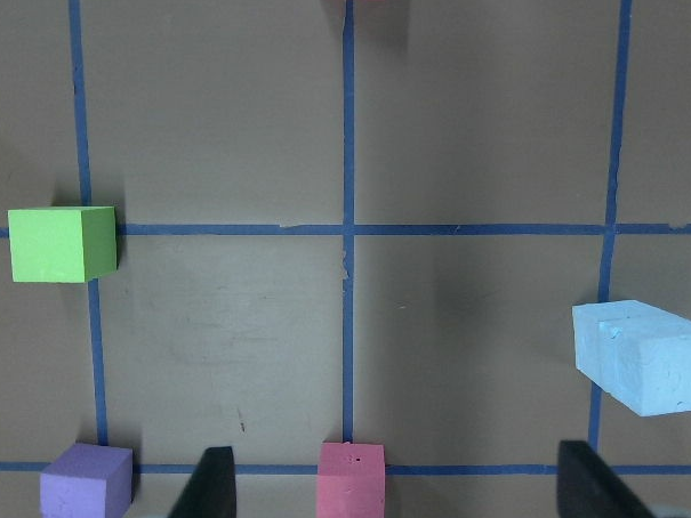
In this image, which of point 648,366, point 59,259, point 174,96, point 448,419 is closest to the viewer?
point 648,366

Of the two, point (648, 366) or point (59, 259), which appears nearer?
point (648, 366)

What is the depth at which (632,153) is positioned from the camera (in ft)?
1.538

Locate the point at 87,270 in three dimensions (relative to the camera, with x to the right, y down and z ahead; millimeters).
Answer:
(-215, 10, 443)

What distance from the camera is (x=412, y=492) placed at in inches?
20.40

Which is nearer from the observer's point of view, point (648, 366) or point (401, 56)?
point (648, 366)

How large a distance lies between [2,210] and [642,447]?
0.645 m

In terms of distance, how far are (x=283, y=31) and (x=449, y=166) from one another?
0.186m

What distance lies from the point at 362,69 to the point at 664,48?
0.263 metres

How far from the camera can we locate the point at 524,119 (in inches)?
18.34

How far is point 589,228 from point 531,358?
132 mm

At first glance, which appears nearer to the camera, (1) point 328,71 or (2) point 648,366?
(2) point 648,366

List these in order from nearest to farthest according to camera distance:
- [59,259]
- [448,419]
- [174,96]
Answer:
[59,259]
[174,96]
[448,419]

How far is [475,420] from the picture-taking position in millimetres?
507

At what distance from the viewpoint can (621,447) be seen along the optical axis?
509mm

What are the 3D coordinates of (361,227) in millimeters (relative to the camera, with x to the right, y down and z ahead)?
(15, -29, 481)

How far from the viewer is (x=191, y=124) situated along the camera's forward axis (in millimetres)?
471

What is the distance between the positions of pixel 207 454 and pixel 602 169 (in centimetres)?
44.7

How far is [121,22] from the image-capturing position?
1.510 ft

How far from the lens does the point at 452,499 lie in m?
0.519

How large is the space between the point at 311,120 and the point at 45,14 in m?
0.247

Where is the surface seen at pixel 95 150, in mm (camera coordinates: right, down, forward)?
(-224, -98, 476)

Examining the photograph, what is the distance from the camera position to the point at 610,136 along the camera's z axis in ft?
1.531
